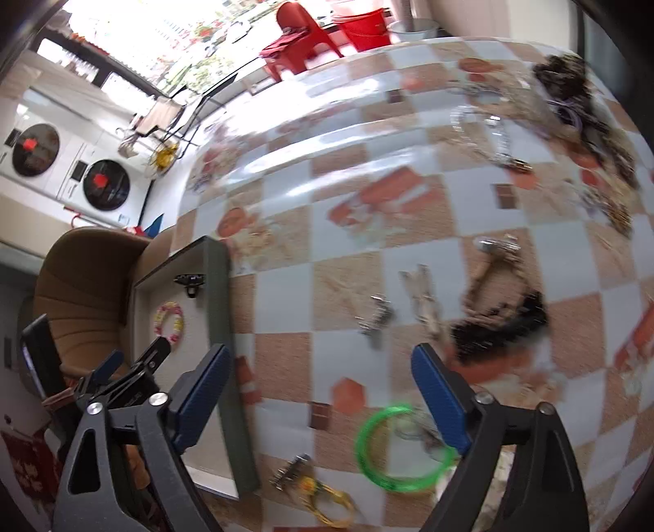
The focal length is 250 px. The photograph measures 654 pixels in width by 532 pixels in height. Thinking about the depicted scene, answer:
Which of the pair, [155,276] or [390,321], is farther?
[155,276]

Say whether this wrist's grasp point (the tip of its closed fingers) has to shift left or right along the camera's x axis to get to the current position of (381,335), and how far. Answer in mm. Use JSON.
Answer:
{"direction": "right", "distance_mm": 47}

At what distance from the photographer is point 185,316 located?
0.961ft

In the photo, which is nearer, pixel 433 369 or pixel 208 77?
pixel 433 369

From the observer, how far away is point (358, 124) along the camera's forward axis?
0.814 ft

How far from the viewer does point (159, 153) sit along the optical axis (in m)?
1.80

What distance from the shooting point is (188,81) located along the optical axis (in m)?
1.41

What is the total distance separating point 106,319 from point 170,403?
955mm

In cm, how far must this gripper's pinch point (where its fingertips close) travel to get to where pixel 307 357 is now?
8.9

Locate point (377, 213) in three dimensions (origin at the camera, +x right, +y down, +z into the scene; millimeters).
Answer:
(50, -59, 214)

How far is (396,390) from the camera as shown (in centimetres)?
17.2

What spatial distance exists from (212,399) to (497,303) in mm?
189

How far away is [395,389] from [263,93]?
1.569ft

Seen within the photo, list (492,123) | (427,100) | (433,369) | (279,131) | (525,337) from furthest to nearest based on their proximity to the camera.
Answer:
1. (279,131)
2. (427,100)
3. (492,123)
4. (525,337)
5. (433,369)

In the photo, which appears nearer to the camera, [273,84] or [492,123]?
[492,123]

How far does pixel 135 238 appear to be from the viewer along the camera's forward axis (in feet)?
2.15

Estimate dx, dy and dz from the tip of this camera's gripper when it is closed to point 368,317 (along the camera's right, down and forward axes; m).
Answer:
(0.037, -0.006, 0.067)

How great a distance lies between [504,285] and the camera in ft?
0.50

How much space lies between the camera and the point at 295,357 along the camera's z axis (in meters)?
0.22

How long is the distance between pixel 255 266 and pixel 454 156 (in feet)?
0.76

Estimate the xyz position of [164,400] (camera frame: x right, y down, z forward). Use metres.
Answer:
(-0.054, 0.042, 0.068)

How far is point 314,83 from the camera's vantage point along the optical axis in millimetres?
296

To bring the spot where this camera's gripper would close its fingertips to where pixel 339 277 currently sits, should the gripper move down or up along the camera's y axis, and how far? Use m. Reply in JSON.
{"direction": "up", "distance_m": 0.038}

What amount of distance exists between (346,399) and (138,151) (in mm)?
2509

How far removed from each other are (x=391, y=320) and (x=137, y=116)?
238.7cm

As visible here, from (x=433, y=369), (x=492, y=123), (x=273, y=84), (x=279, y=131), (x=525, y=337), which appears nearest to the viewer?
(x=433, y=369)

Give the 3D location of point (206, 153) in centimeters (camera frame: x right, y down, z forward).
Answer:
(-20.8, -22.9, 38.4)
